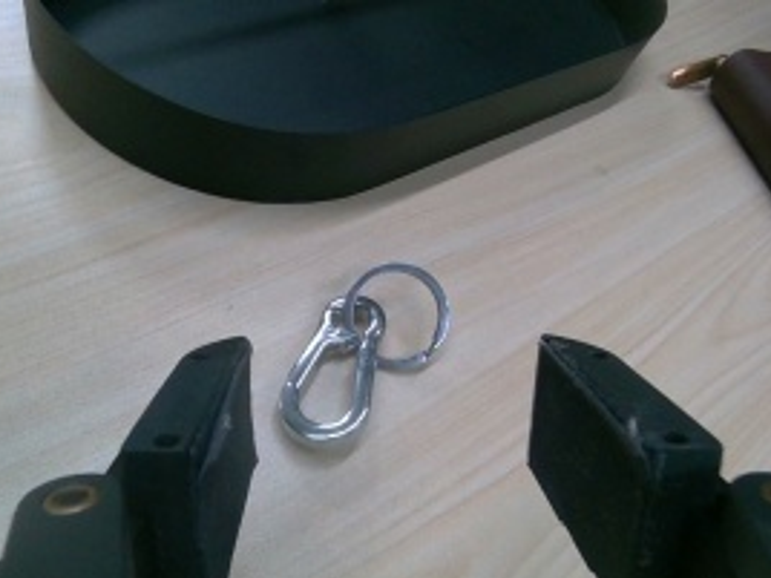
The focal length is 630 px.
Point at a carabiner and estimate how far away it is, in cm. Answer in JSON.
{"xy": [335, 340], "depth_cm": 17.6}
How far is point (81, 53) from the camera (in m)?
0.169
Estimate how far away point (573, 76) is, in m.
0.248
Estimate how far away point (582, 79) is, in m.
0.255
